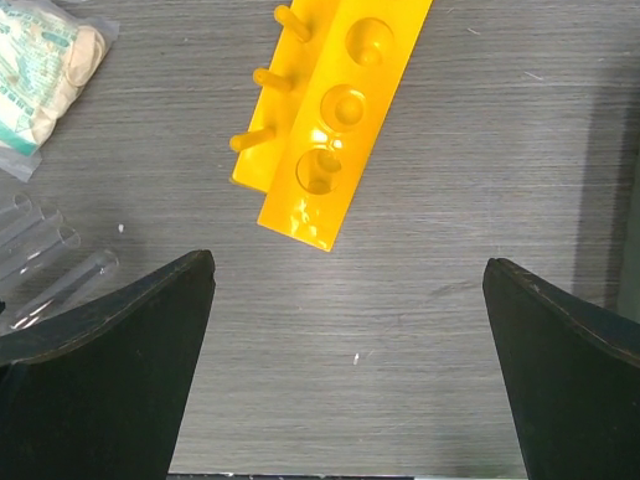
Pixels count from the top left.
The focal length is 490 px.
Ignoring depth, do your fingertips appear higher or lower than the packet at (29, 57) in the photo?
In the photo, the fingertips appear lower than the packet at (29, 57).
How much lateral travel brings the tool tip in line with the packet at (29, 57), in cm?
Close to 19 centimetres left.
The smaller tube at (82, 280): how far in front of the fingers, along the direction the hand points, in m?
I'd say 0.10 metres.
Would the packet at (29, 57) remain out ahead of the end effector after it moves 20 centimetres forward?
no
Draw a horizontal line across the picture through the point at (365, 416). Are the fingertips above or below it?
In the picture, the fingertips are above the point at (365, 416).
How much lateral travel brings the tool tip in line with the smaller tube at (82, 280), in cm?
Looks like 19 centimetres left.
